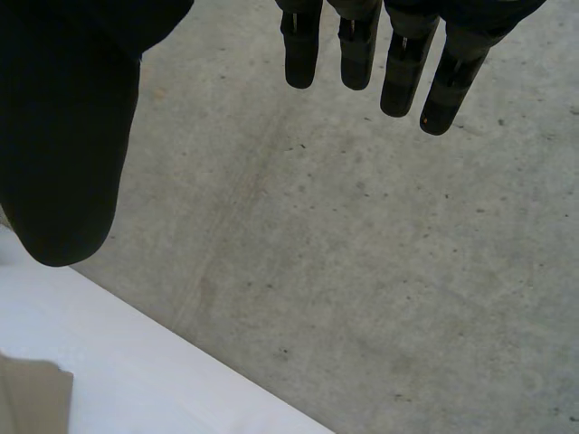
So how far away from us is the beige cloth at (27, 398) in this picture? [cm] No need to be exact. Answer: 38 centimetres
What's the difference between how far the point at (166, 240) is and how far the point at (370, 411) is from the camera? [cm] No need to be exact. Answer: 11 centimetres
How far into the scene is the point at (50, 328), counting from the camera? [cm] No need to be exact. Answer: 51 centimetres
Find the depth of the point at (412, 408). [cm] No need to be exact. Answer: 58 centimetres
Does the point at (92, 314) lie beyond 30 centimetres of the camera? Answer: yes
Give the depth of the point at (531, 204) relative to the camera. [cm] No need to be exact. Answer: 57 centimetres
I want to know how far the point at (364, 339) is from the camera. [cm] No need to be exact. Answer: 61 centimetres
